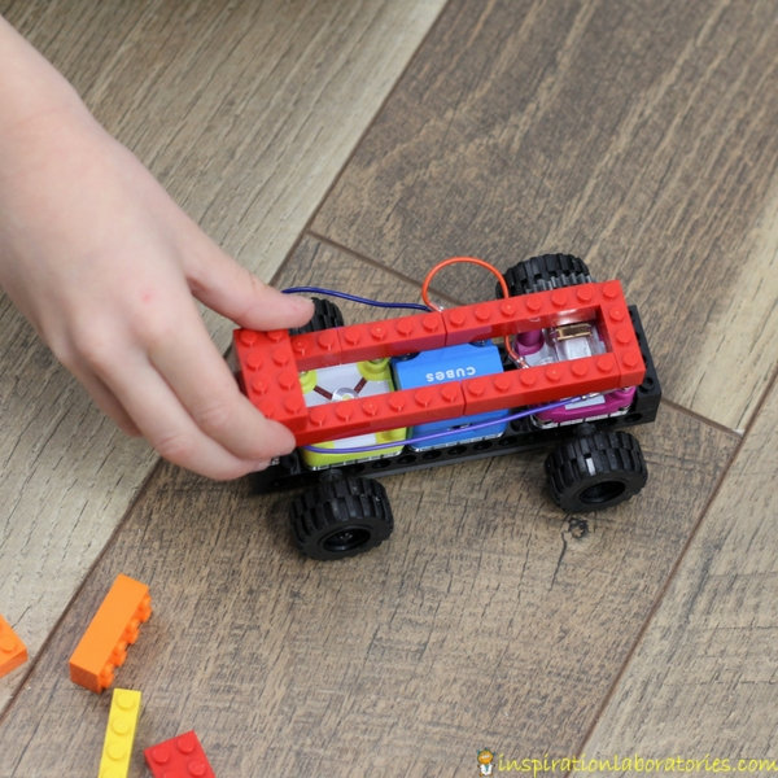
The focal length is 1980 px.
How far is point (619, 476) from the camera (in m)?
0.57
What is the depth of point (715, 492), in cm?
59.1
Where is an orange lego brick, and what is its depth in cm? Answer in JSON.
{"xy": [110, 634], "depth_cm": 55.9}
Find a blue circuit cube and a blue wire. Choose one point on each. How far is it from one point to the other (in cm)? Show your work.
Blue circuit cube: at (446, 374), depth ~ 56.7 cm
Blue wire: at (447, 431), depth ~ 56.6 cm
Offset across the image ~ 1.6 cm
Depth offset = 56.7 - 56.6 = 0.1 cm
Straight-line distance = sqrt(offset across the image**2 + depth offset**2) = sqrt(1.6**2 + 0.1**2) = 1.6 cm
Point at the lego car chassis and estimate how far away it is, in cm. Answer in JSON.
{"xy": [455, 398], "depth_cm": 55.3}
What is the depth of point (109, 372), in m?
0.51
